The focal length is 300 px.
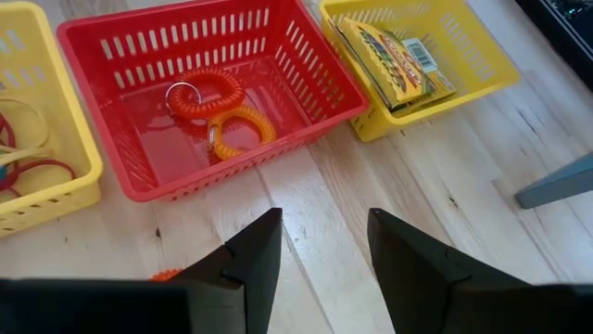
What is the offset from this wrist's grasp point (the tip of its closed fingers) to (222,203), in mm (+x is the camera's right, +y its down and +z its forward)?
(-61, 6, 97)

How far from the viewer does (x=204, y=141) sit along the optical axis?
217 mm

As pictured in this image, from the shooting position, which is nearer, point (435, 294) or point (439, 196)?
point (435, 294)

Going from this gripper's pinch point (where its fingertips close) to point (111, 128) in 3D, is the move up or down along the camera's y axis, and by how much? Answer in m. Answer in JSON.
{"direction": "up", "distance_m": 0.039}

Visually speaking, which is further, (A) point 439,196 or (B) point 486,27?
(B) point 486,27

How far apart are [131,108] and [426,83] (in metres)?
0.23

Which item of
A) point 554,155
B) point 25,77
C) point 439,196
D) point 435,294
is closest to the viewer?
point 435,294

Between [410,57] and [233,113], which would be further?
[410,57]

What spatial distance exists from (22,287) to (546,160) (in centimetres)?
40.4

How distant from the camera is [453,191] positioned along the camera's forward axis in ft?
0.87

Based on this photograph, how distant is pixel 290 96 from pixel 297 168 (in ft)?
0.21

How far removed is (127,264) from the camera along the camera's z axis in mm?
177

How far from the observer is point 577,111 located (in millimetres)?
362

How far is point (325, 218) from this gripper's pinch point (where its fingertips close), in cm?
11.5

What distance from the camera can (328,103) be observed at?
0.738ft

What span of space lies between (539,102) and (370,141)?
0.24 meters

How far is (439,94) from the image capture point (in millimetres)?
283

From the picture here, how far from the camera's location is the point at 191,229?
0.636ft

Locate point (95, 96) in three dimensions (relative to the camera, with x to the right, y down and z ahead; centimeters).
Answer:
(-10.5, -3.7, 15.6)

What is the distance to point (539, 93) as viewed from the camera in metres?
0.36

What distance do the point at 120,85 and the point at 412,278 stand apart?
21.8 cm

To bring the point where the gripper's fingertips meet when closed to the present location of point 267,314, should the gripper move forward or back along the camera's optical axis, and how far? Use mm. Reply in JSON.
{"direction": "back", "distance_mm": 27}

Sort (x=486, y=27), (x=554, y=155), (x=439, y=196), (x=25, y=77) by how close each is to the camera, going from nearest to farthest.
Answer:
(x=25, y=77), (x=439, y=196), (x=554, y=155), (x=486, y=27)

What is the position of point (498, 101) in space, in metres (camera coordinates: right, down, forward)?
(0.223, -0.073, 0.330)

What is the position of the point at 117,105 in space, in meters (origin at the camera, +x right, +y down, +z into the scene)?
(-0.120, -0.042, 0.200)

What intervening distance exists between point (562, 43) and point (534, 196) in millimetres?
276

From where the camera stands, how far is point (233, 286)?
0.06 meters
